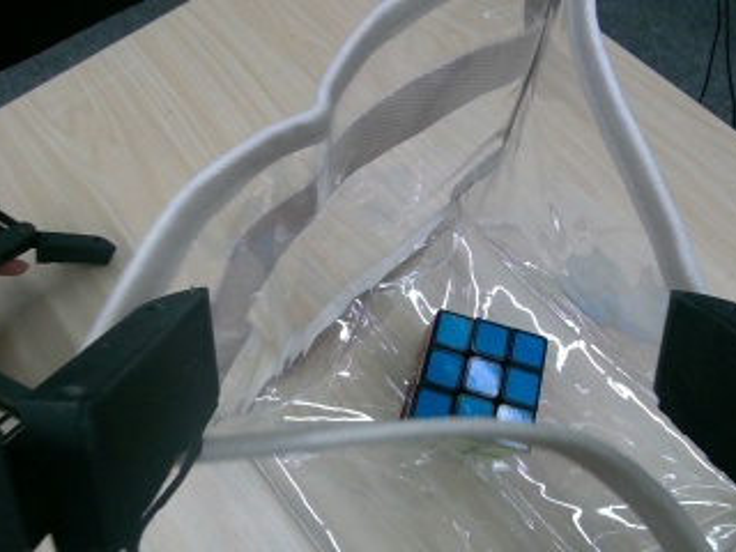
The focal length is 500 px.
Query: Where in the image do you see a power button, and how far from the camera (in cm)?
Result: Power button not visible.
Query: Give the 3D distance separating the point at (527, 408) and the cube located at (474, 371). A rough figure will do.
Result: 3 cm.
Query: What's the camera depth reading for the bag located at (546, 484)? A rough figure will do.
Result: 27 cm.
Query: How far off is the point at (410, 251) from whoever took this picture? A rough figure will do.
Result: 32 cm.
